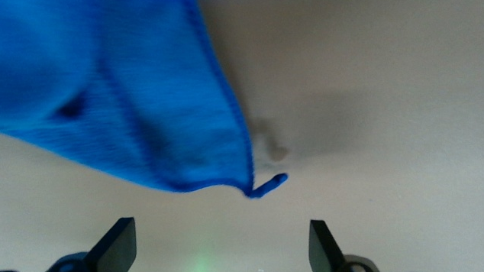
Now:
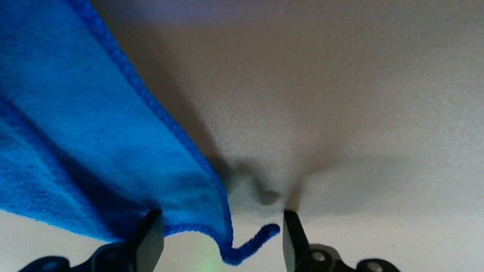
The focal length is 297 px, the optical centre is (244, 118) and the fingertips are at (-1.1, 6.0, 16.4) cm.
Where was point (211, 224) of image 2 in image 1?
[233, 176]
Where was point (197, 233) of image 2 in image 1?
[221, 186]
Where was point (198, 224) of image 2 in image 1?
[222, 178]
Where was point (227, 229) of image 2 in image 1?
[249, 176]
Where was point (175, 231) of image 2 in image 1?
[203, 186]
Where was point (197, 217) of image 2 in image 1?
[222, 172]
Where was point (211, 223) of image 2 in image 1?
[233, 176]
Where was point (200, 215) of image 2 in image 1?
[225, 170]
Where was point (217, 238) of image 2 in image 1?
[240, 185]
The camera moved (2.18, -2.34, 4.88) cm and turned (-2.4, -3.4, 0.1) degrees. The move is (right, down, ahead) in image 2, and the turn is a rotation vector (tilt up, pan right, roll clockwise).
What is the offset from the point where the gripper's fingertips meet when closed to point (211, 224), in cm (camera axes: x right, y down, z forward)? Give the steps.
Match in image 1: (233, 176)
Lens distortion: small
Corrected for the turn = (233, 176) rotated by (2.4, 3.4, -0.1) degrees = (251, 163)
Shift in y = 163 - 224 = -61 px
Pixels from centre = 163 - 118 = 45 px
Depth = (focal length * move down - pixels from centre * move ahead) / shift = (297 * (-2.34) - 45 * 4.88) / (-61) = (-694.98 - 219.6) / (-61) = -914.58 / (-61) = 15.0 cm
Right of the camera = (x - centre x) * depth / focal length = (211 - 244) * 15.0 / 297 = -1.7 cm
Down from the camera = (y - centre y) * depth / focal length = (224 - 118) * 15.0 / 297 = 5.4 cm
From the fingertips = (right, down, depth) - fingertips = (-1.7, 5.4, 15.0) - (-1.1, 6.0, 16.4) = (-0.6, -0.6, -1.4) cm
Is that point where the fingertips would close? yes
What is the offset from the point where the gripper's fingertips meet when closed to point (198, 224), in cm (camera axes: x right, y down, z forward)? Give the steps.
Match in image 1: (222, 178)
Lens distortion: small
Corrected for the turn = (222, 178) rotated by (2.4, 3.4, -0.1) degrees = (240, 165)
Shift in y = 165 - 224 = -59 px
Pixels from centre = 165 - 118 = 47 px
Depth = (focal length * move down - pixels from centre * move ahead) / shift = (297 * (-2.34) - 47 * 4.88) / (-59) = (-694.98 - 229.36) / (-59) = -924.34 / (-59) = 15.7 cm
Right of the camera = (x - centre x) * depth / focal length = (198 - 244) * 15.7 / 297 = -2.4 cm
Down from the camera = (y - centre y) * depth / focal length = (224 - 118) * 15.7 / 297 = 5.6 cm
From the fingertips = (right, down, depth) - fingertips = (-2.4, 5.6, 15.7) - (-1.1, 6.0, 16.4) = (-1.3, -0.4, -0.7) cm
Is that point where the fingertips would close? yes
